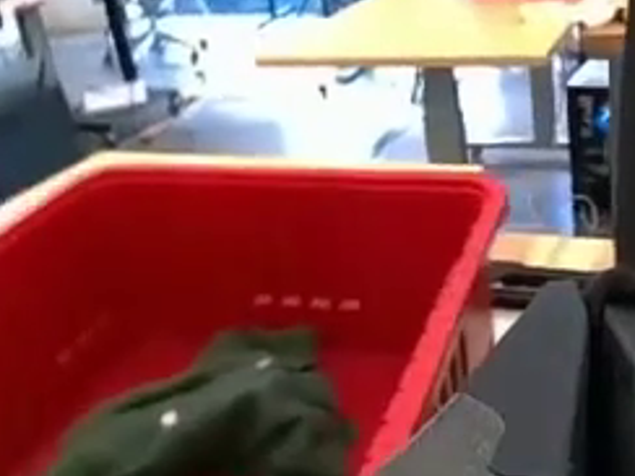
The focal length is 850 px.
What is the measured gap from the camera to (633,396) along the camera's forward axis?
0.254ft

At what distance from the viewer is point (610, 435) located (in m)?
0.087

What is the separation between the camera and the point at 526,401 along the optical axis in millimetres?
72

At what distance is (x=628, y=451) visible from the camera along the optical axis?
0.265ft
